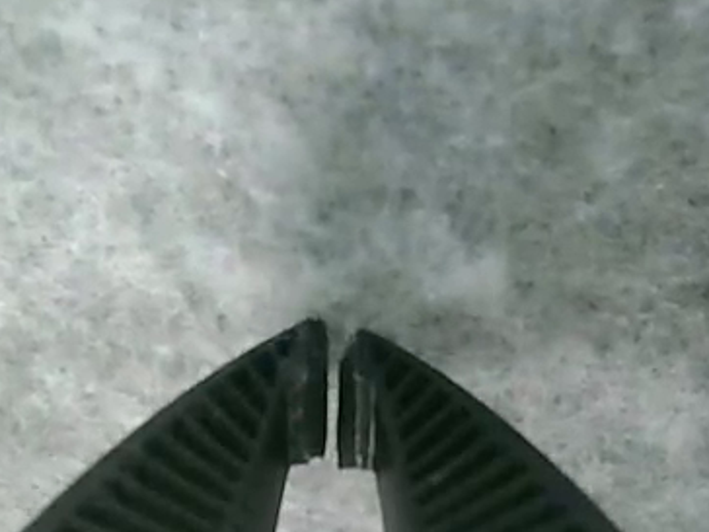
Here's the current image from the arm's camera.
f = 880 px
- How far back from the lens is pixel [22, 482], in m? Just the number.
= 0.140
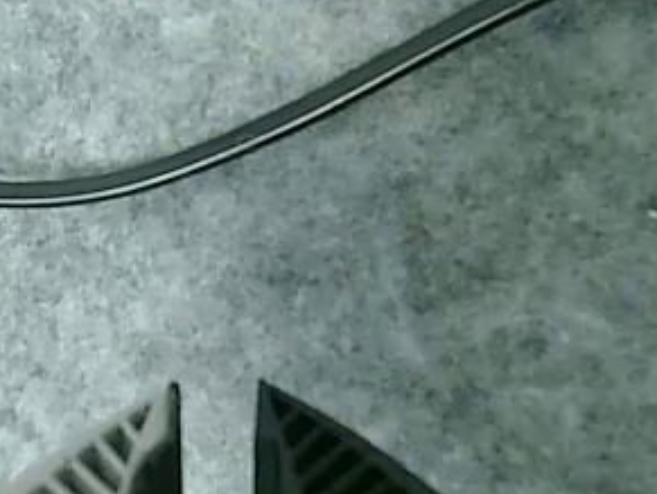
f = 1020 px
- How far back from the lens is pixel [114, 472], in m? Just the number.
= 0.107
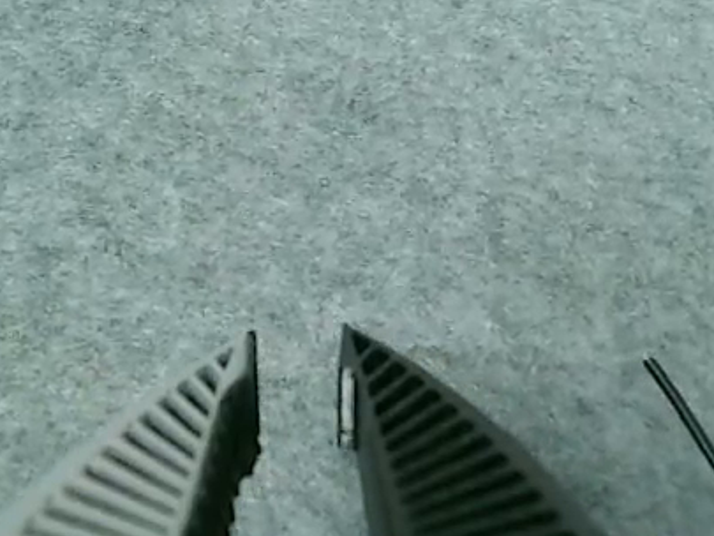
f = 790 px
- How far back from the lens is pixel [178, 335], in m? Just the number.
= 0.217
